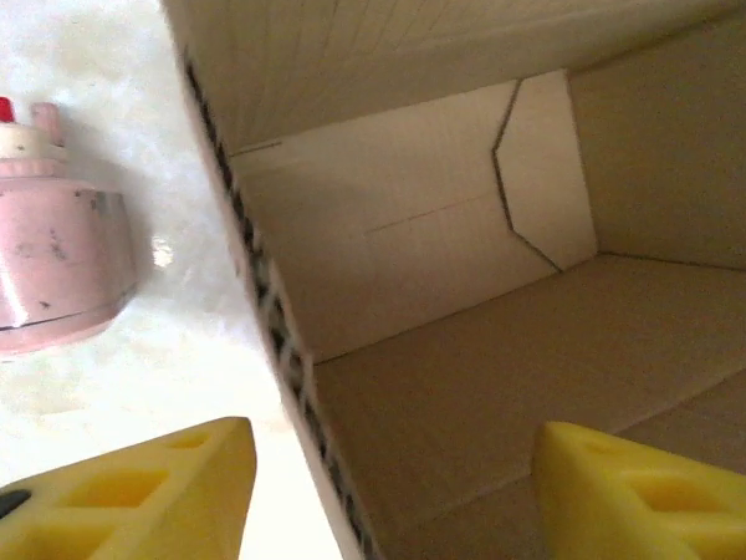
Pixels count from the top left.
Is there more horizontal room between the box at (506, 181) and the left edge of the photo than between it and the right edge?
Yes
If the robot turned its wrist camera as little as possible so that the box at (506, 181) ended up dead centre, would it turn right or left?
Right
